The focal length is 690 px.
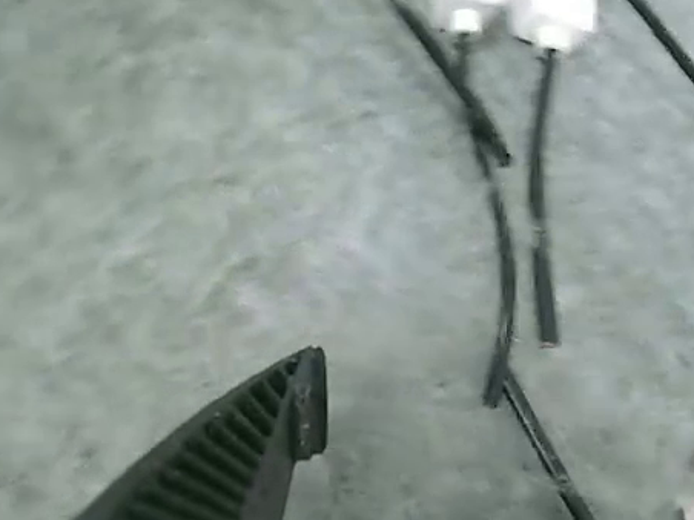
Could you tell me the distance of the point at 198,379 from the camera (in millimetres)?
165

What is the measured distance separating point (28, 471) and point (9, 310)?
3.5 cm

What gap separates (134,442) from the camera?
156 mm

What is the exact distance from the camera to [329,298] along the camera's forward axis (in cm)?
18.3

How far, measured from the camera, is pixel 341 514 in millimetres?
164

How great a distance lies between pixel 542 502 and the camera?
0.596ft

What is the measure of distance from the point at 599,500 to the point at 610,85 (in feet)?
0.494

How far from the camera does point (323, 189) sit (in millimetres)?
195

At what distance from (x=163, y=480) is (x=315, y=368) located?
38mm

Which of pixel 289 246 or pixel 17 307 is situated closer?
pixel 17 307

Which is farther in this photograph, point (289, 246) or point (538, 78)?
point (538, 78)

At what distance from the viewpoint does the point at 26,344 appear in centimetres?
15.6

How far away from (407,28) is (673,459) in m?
0.158

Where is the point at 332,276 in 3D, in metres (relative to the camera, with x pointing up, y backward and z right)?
(-0.005, -0.186, -0.004)

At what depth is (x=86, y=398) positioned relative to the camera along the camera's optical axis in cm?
15.6

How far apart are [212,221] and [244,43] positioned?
58mm

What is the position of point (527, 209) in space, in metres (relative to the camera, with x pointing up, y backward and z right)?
(0.016, -0.217, 0.057)

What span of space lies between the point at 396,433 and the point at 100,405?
7.0 centimetres

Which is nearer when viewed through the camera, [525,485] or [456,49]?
[525,485]

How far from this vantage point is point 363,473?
169 millimetres

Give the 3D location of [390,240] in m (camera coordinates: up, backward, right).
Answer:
(0.006, -0.196, 0.012)

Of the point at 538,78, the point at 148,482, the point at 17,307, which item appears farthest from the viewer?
the point at 538,78

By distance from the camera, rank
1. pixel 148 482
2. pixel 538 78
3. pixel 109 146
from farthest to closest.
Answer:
pixel 538 78, pixel 109 146, pixel 148 482
